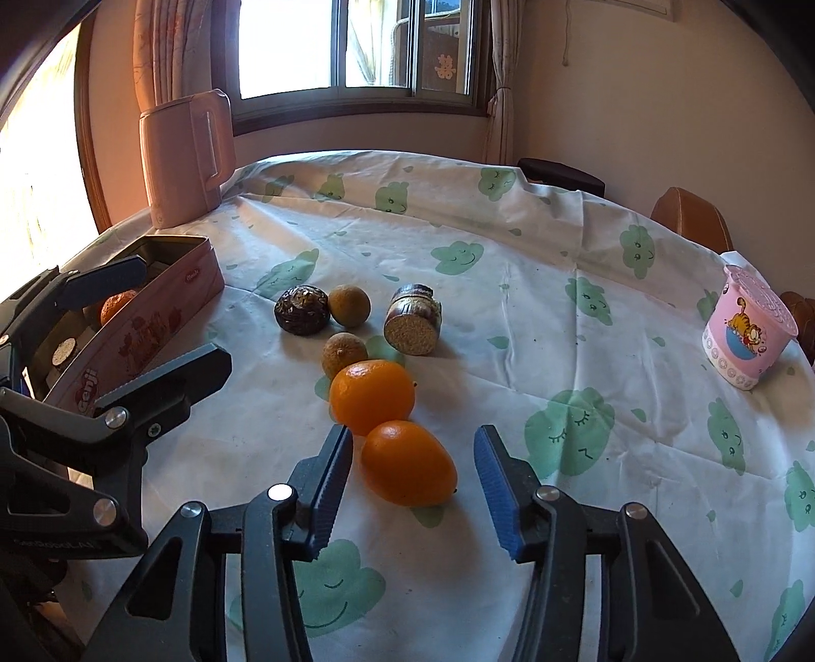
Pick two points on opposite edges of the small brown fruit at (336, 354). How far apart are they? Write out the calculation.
Physical size ≈ 2.5 cm
Endpoints: (321, 364), (362, 340)
Apparent size = √((362 - 321)² + (364 - 340)²) = 48 px
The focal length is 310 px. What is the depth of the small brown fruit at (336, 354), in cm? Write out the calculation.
Distance = focal length × physical size / apparent size = 310 × 2.5 / 48 = 16.1 cm
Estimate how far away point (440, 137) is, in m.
1.572
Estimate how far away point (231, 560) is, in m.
0.095
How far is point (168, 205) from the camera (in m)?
0.341
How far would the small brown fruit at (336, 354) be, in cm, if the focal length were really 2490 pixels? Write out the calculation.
Distance = focal length × physical size / apparent size = 2490 × 2.5 / 48 = 129.7 cm
